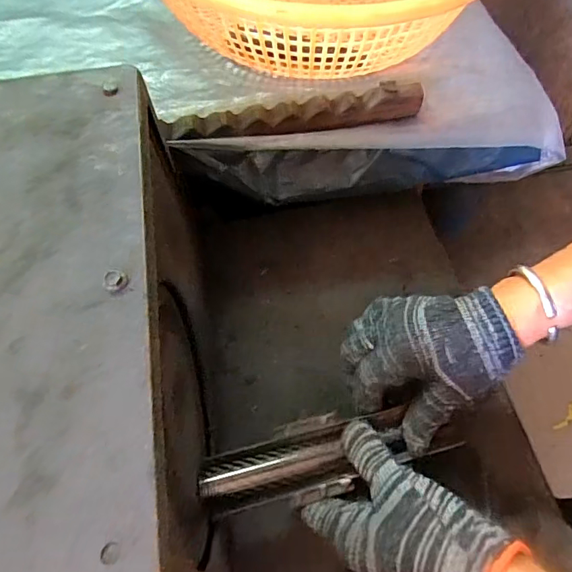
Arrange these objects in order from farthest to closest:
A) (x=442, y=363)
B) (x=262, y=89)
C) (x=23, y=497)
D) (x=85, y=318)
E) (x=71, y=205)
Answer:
(x=262, y=89) > (x=442, y=363) > (x=71, y=205) > (x=85, y=318) > (x=23, y=497)

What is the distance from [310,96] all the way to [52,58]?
26.5cm

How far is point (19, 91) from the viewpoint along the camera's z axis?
306 mm

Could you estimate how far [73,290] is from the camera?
0.812 feet

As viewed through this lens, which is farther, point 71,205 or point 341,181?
point 341,181

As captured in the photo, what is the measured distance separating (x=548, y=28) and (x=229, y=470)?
1.22 m

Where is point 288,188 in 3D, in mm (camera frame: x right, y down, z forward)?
(3, -95, 433)

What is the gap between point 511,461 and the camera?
1.338 ft

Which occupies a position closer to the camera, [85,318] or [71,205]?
[85,318]

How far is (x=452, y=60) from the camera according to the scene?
0.46 m

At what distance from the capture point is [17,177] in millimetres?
276

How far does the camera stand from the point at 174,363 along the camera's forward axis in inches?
13.44

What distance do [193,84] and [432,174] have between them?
0.26 meters

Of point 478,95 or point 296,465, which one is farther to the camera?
point 478,95

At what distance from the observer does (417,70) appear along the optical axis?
1.477 ft

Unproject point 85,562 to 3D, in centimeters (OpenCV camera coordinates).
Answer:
(-7.3, 10.0, 20.0)

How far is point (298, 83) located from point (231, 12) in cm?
11.9

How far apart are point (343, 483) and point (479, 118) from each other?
347mm

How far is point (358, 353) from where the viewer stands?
14.45 inches

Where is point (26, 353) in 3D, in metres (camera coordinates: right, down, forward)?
(-0.119, 0.028, 0.235)

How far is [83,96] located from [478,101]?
365mm

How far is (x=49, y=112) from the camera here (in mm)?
298

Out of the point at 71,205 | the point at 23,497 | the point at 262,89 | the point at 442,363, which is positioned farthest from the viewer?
the point at 262,89
